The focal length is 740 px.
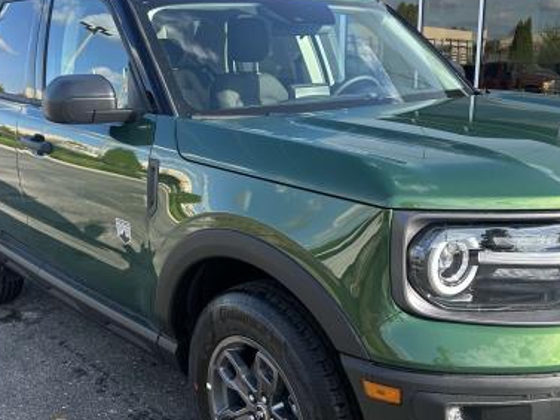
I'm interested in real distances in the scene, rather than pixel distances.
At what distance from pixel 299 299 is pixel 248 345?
1.22ft

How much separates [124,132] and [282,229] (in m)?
1.06

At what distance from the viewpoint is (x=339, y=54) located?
135 inches

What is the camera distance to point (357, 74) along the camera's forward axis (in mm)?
3380

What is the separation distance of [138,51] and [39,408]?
178cm

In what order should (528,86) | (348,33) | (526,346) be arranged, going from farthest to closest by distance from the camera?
(528,86)
(348,33)
(526,346)

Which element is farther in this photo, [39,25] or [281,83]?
[39,25]

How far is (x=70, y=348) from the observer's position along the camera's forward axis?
4289mm

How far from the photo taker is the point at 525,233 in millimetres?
1924

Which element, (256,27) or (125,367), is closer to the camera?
(256,27)

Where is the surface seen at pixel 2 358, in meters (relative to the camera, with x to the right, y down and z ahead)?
(-1.54, 0.83, 4.18)

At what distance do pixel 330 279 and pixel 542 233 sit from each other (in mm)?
601

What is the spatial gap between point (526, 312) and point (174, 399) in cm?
215

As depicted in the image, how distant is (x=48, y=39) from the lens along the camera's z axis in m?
3.84

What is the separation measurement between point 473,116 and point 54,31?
7.08 feet

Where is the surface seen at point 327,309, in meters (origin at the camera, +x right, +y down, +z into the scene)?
(0.14, 0.29, 2.10)

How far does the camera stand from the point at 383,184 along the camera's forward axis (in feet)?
6.51

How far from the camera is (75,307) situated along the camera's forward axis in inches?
144

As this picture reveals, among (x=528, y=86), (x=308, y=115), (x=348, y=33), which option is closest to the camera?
(x=308, y=115)

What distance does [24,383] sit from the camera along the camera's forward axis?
3850mm

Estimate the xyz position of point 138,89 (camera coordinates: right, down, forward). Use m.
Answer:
(-0.56, -0.48, 2.99)

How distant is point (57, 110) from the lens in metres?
2.84

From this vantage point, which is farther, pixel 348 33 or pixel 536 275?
pixel 348 33
